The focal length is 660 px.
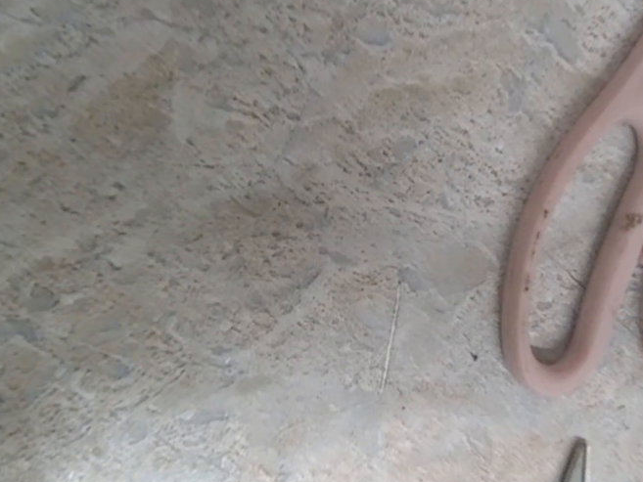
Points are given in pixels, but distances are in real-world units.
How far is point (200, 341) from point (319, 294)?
2.5 cm

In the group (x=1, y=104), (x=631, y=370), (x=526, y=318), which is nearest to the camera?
(x=1, y=104)

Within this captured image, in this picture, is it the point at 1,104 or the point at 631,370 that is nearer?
the point at 1,104

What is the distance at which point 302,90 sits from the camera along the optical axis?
0.13 m

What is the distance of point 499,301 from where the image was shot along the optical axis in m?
0.15

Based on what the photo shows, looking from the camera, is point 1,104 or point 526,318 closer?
point 1,104

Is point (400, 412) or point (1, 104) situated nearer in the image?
point (1, 104)

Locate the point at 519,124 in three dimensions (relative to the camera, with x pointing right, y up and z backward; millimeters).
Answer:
(44, 24, -143)

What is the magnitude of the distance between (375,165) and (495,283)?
0.04 m

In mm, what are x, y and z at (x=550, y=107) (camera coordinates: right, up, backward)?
(52, 28, -144)

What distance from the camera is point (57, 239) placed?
0.396ft

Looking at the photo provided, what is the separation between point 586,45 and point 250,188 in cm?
8.2

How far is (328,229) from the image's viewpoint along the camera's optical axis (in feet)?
0.44

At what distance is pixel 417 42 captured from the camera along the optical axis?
13.3 cm

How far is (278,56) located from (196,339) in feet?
0.17

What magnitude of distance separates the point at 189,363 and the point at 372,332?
0.125 ft

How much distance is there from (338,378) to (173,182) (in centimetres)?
5.1

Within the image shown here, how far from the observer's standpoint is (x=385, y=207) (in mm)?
137

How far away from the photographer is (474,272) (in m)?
0.14

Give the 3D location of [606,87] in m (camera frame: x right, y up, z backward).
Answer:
(0.065, 0.032, -0.144)

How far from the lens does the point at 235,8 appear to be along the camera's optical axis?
0.402 ft

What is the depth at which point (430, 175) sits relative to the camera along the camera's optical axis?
0.456 feet

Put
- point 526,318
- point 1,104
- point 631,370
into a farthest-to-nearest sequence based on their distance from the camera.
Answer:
point 631,370 → point 526,318 → point 1,104
